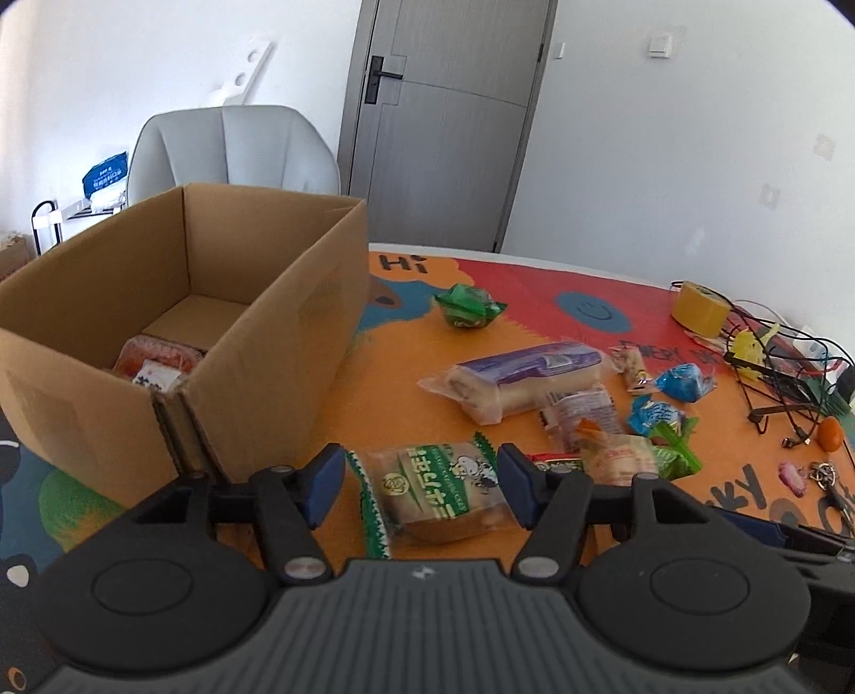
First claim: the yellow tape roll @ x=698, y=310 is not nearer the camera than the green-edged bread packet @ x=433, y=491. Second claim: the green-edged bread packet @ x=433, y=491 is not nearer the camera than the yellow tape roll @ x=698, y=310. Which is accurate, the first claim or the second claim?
the first claim
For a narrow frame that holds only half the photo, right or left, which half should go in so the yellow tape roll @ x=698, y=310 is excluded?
left
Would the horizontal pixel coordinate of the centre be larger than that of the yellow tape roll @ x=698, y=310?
no
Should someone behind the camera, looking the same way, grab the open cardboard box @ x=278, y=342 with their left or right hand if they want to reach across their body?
right
